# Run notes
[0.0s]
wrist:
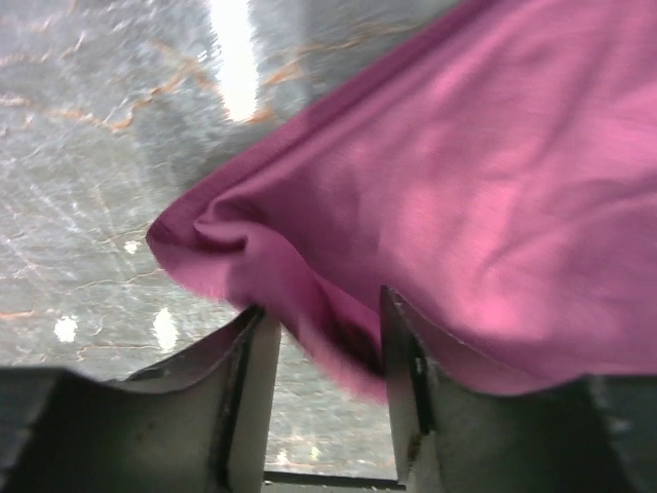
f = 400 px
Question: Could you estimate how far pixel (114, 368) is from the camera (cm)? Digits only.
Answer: 23.6

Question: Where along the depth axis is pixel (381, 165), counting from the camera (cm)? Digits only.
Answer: 13.6

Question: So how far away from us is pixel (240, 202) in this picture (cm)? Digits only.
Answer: 14.8

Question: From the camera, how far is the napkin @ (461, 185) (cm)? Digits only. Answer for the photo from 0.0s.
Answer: 14.0

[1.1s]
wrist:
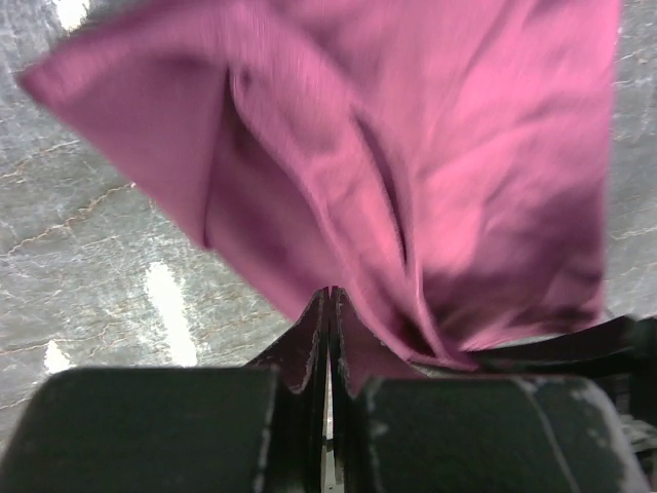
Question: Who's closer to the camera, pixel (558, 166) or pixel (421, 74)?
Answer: pixel (421, 74)

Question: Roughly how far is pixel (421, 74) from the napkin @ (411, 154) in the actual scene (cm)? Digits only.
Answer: 3.0

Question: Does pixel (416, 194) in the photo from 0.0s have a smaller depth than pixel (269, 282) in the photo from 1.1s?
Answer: yep

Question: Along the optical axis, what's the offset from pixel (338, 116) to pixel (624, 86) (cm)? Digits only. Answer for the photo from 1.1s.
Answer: 2.6

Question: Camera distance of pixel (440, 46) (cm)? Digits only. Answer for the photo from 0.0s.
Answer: 11.5

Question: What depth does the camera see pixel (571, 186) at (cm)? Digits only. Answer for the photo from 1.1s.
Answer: 19.3

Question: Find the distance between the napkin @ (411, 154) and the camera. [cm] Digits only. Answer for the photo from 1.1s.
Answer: 15.9

